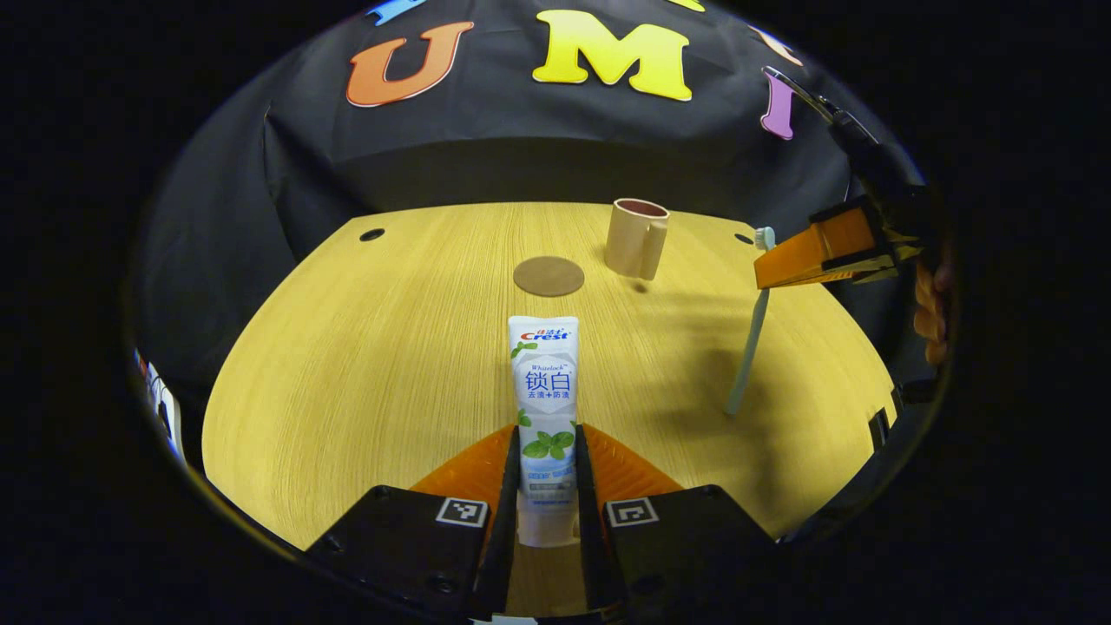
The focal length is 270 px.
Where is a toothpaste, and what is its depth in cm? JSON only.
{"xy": [542, 337], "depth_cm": 14.3}
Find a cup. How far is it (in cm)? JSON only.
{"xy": [638, 218], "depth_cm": 27.7}
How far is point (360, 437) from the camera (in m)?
0.155
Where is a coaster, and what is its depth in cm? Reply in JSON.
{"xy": [549, 276], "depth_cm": 31.8}
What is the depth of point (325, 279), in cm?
29.6
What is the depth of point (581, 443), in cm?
11.9
